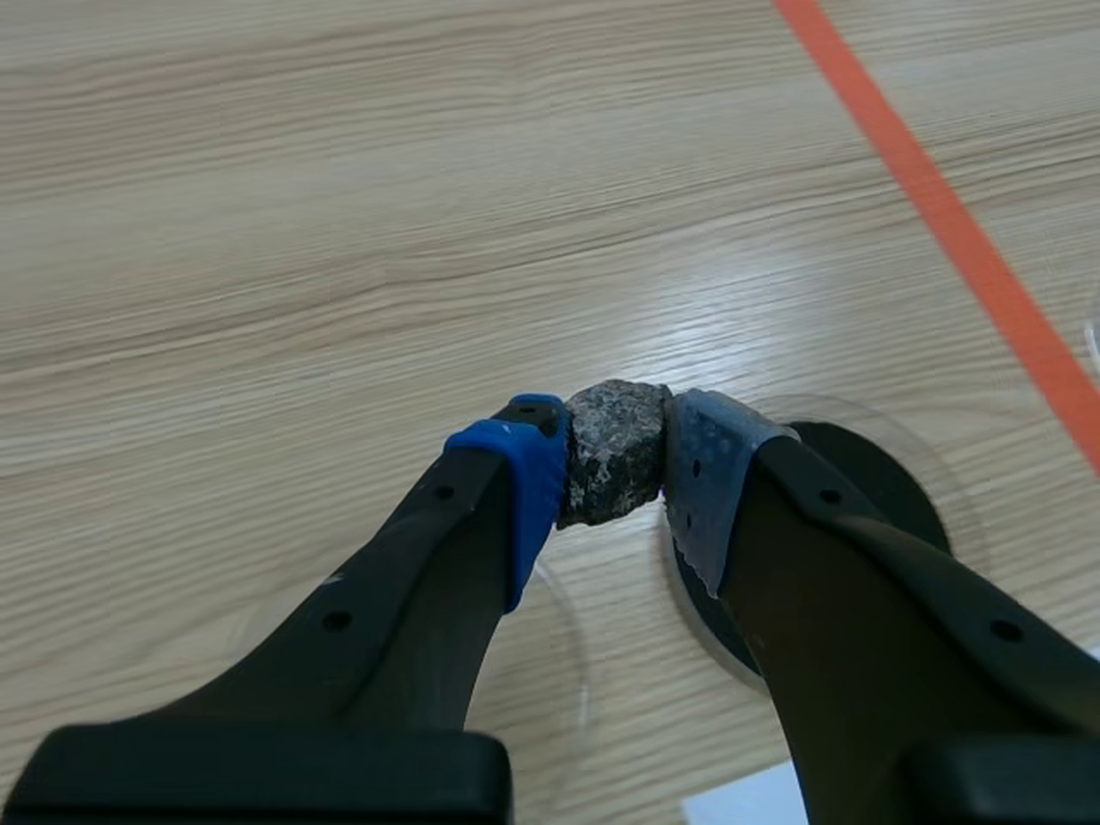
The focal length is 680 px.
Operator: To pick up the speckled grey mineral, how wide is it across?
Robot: 19 mm.
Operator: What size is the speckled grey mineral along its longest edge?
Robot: 28 mm.
